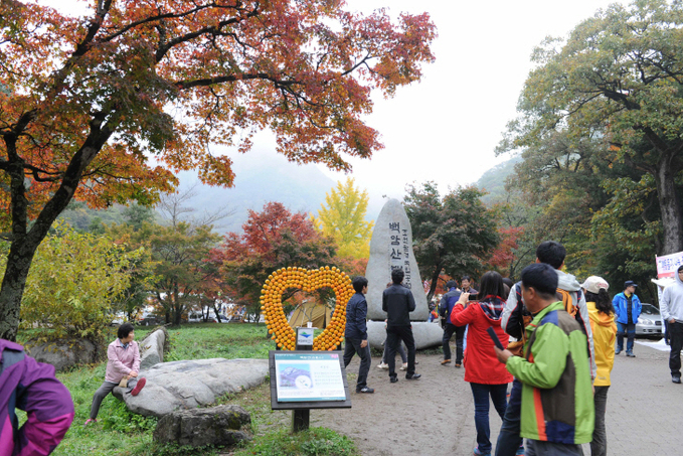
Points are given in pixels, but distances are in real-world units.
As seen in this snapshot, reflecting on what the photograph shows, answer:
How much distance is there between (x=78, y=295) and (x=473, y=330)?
951 cm

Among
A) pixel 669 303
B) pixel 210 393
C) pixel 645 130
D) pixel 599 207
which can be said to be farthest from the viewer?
pixel 599 207

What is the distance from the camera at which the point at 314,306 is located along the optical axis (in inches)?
529

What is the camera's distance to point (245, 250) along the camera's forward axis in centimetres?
1742

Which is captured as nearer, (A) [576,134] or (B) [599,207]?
(A) [576,134]

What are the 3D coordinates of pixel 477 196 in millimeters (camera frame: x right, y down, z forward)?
(5516, -1267, 17562)

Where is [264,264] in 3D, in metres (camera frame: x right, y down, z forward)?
(-2.82, 1.32, 15.77)

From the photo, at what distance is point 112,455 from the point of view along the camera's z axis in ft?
14.5

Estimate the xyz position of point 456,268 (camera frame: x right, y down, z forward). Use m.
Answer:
(4.48, 1.57, 16.91)

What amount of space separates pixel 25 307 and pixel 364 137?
8711 millimetres

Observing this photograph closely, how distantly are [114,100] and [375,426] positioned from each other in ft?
16.6

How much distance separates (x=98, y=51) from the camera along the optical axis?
5.39 meters

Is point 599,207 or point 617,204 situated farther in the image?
point 599,207

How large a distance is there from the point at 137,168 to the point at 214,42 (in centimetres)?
249

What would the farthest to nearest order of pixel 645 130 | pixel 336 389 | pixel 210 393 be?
pixel 645 130 > pixel 210 393 > pixel 336 389

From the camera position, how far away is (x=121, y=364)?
5.86 metres

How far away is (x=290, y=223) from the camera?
1806cm

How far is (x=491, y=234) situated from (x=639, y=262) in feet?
25.9

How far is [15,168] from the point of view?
18.6 ft

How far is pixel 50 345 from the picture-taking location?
10.1m

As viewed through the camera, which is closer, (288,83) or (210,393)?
(210,393)

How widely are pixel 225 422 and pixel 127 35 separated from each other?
16.1 feet

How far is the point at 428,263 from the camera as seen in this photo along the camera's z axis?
17.5 meters
